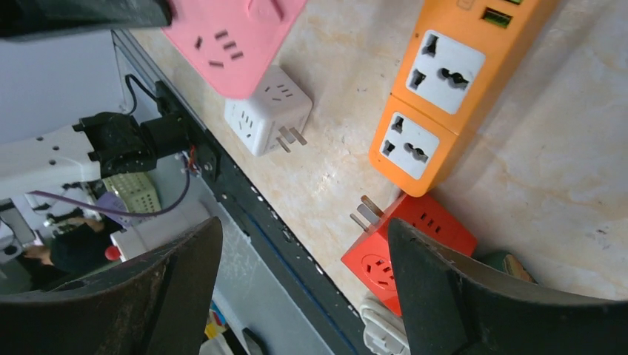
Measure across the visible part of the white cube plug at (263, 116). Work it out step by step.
True size ≈ 7.2 cm
Edges: (237, 136), (300, 89)
Size in pixels = √((300 - 237)² + (136 - 89)²) = 79 px
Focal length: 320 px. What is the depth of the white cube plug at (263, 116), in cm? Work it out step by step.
Depth = focal length · true size / size in pixels = 320 · 7.2 / 79 = 29.2 cm
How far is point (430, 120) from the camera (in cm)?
18.1
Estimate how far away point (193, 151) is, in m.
0.535
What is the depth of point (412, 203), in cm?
21.7
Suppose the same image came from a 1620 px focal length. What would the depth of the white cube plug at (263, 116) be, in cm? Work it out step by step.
Depth = focal length · true size / size in pixels = 1620 · 7.2 / 79 = 147.6 cm
